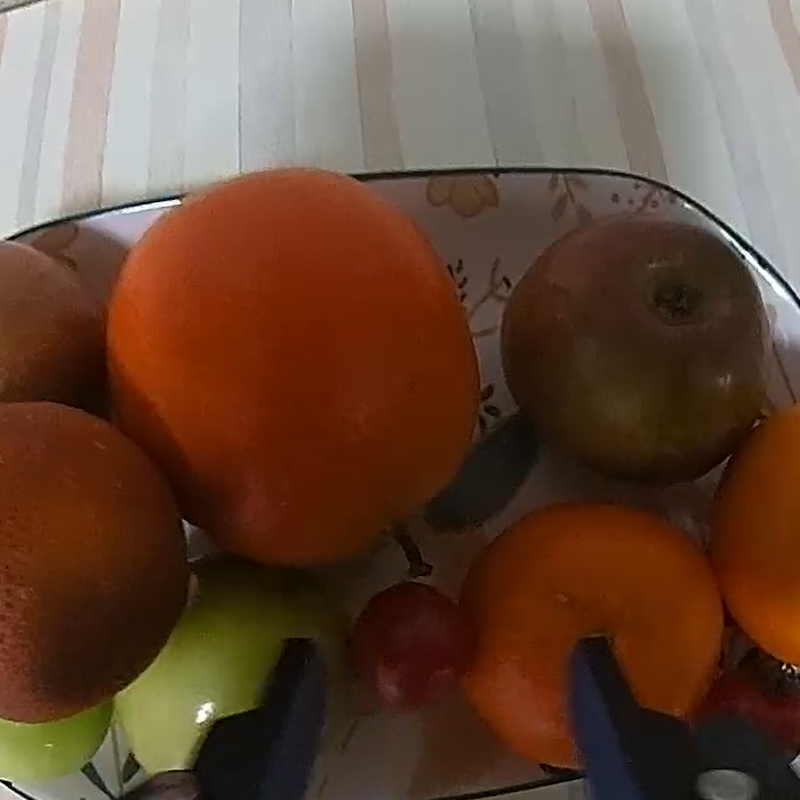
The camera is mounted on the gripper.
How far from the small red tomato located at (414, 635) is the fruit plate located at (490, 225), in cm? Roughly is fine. Roughly 11 cm.
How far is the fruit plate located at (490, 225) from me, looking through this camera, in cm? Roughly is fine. Approximately 17 cm.
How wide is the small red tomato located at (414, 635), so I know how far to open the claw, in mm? That'd be about 24 mm.
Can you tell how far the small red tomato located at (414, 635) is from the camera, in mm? Its depth is about 136 mm.
